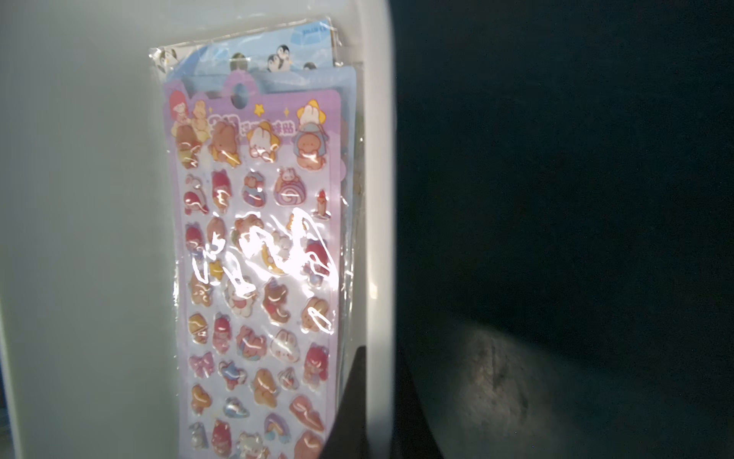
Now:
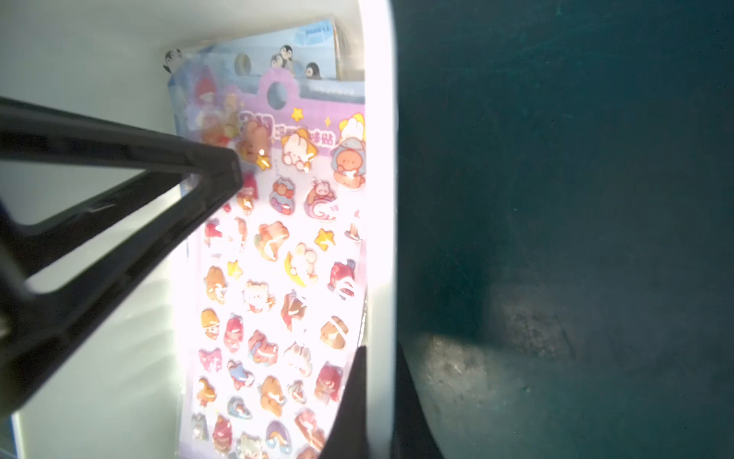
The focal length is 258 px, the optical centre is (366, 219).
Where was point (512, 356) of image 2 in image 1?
[618, 372]
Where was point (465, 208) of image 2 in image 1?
[590, 219]
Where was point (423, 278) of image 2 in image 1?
[531, 276]
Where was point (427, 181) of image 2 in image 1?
[554, 188]
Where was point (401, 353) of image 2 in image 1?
on the gripper
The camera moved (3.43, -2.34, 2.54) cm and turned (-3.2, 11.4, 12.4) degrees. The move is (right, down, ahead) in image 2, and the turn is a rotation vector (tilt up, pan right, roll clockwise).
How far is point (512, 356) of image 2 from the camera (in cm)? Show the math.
In image 1: (618, 372)
Lens distortion: small, but non-square pixels can throw off triangulation
Depth ≈ 11.9 cm
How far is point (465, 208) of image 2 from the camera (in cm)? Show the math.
In image 1: (590, 219)
Lens distortion: small
Corrected for the turn = (590, 219) rotated by (3.2, -11.4, -12.4) degrees = (508, 169)
Parallax in x = 508 - 465 = 43 px
Pixels from centre = 508 - 366 = 142 px
Depth = (focal length × move right - pixels from centre × move ahead) / parallax = (258 × 3.43 - 142 × 2.54) / 43 = (884.94 - 360.68) / 43 = 524.26 / 43 = 12.2 cm
